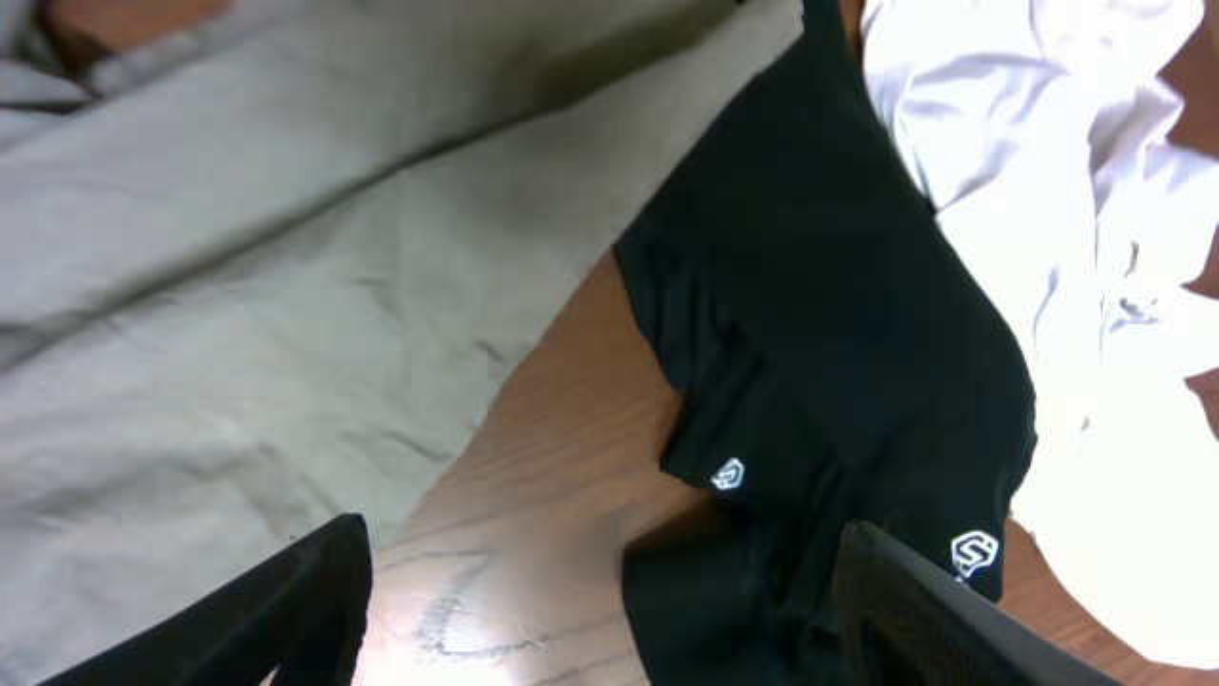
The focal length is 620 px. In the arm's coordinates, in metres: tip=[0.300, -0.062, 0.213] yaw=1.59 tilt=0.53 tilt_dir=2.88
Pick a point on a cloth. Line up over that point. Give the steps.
Cloth: pixel (1025, 107)
Going straight down, the gripper lands at: (534, 443)
Gap right in the picture ≈ 0.249 m
Gap up in the picture ≈ 0.176 m
Picture right, in the arm's axes = (cos(yaw), sin(yaw)) = (cos(1.59), sin(1.59)) = (-0.019, 1.000)
Picture up, in the arm's axes = (-sin(yaw), cos(yaw)) = (-1.000, -0.019)
Move = gap right · picture right + gap up · picture up = 0.249 · (-0.019, 1.000) + 0.176 · (-1.000, -0.019) = (-0.181, 0.246) m
Target = tip + move = (0.300, -0.062) + (-0.181, 0.246) = (0.119, 0.184) m
Length of the move = √((-0.181)² + 0.246²) = 0.305 m
Lined up to begin with (within 0.02 m)? 0.305 ≥ 0.02, so no
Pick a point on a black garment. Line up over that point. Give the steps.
Black garment: pixel (831, 340)
Going straight down, the gripper lands at: (534, 443)
Gap right in the picture ≈ 0.127 m
Gap up in the picture ≈ 0.051 m
Picture right, in the arm's axes = (cos(yaw), sin(yaw)) = (cos(1.59), sin(1.59)) = (-0.019, 1.000)
Picture up, in the arm's axes = (-sin(yaw), cos(yaw)) = (-1.000, -0.019)
Move = gap right · picture right + gap up · picture up = 0.127 · (-0.019, 1.000) + 0.051 · (-1.000, -0.019) = (-0.053, 0.126) m
Target = tip + move = (0.300, -0.062) + (-0.053, 0.126) = (0.247, 0.064) m
Length of the move = √((-0.053)² + 0.126²) = 0.137 m
Lined up to begin with (within 0.02 m)? 0.137 ≥ 0.02, so no
